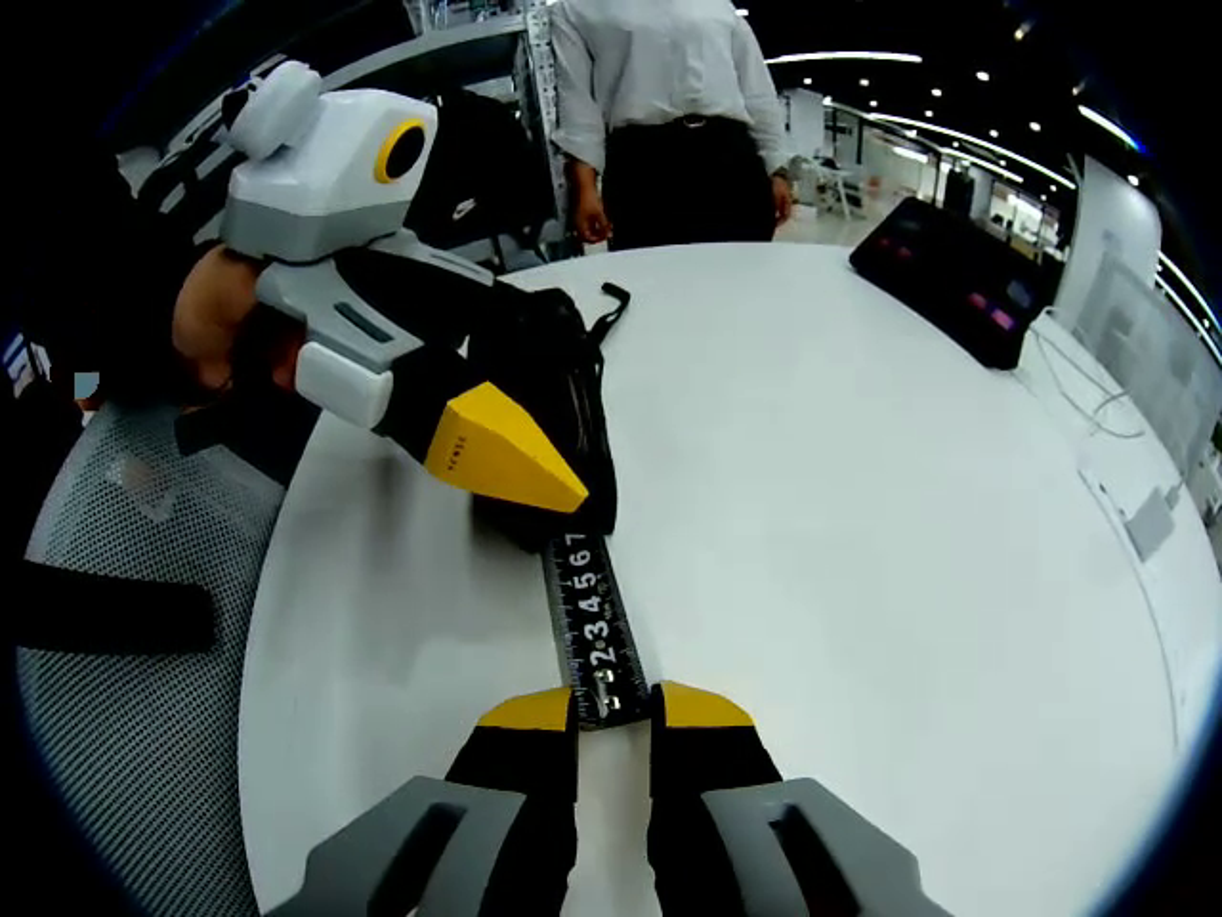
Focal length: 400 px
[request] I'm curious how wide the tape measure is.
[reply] 2.2 centimetres
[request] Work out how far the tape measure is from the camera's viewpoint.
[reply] 11.1 centimetres
